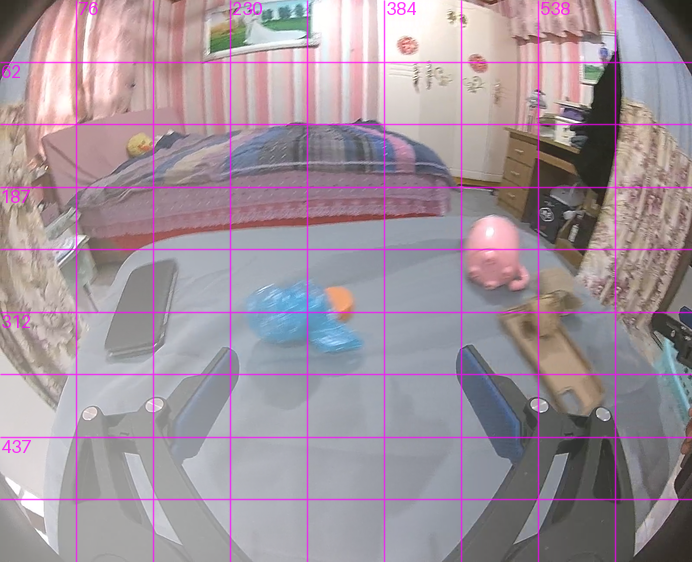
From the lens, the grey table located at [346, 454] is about 15.3 cm away.
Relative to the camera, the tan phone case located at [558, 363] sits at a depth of 19.7 cm.
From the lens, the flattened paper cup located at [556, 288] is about 24.5 cm away.
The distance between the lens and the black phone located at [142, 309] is 23.9 cm.
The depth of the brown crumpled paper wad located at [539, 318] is 21.5 cm.
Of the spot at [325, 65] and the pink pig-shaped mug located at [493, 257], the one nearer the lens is the pink pig-shaped mug located at [493, 257].
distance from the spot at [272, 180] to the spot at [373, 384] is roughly 104.7 cm
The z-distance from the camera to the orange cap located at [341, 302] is 26.8 cm.
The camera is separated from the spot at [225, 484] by 12.5 cm.
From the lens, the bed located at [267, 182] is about 106.5 cm away.
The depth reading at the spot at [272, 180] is 106.2 cm.
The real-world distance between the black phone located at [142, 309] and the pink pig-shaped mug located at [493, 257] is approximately 41.0 cm.
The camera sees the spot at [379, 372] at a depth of 21.1 cm.
